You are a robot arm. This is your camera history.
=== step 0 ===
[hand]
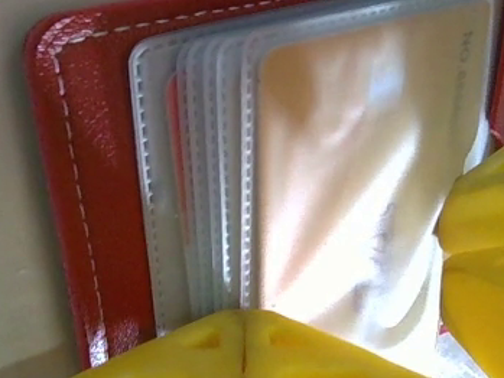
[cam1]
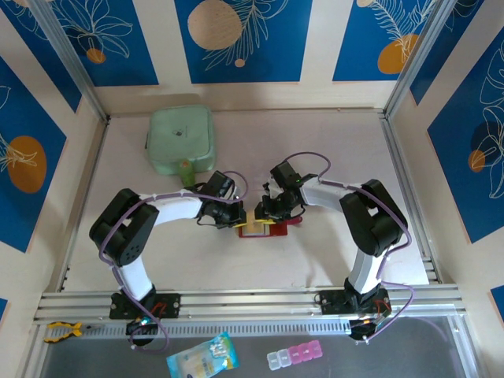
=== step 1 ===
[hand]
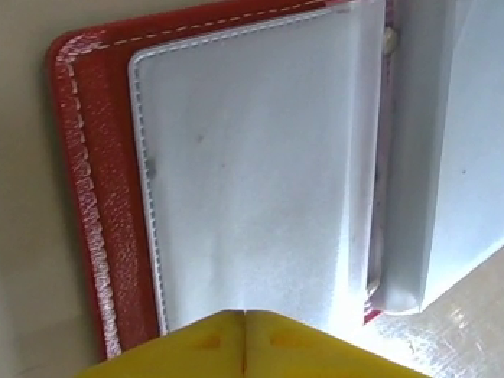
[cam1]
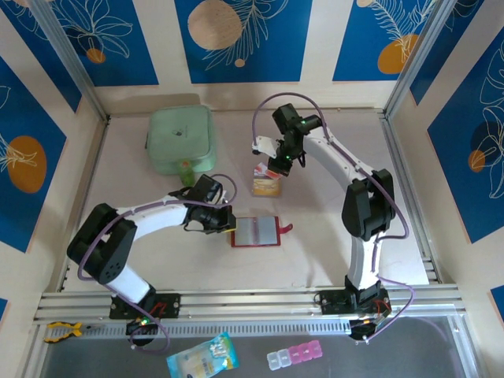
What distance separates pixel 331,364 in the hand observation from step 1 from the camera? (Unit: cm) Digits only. 7.5
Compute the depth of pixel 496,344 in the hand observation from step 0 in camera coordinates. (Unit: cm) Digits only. 9.3
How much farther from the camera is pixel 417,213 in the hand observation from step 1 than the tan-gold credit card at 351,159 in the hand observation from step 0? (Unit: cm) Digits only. 5.8
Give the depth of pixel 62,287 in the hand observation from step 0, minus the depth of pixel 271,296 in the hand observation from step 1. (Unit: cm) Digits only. -4.8
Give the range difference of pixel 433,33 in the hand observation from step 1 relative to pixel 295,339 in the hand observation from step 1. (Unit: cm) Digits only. 4.4
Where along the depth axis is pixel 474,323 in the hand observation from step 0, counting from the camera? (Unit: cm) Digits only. 9.6
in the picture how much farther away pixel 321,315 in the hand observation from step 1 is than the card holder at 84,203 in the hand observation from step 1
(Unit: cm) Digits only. 5.2
